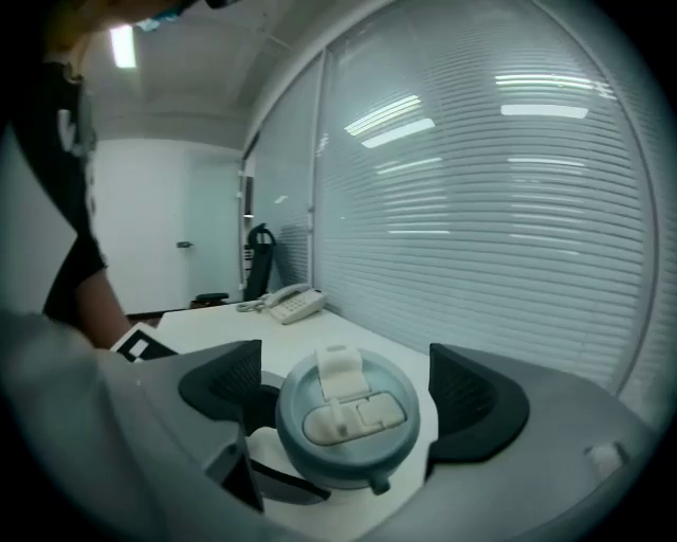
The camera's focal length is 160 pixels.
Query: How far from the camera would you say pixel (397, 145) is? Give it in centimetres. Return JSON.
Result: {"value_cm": 40.7}
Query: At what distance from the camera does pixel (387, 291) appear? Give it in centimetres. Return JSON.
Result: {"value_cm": 48.5}
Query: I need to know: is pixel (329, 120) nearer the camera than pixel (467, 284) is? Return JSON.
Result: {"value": false}
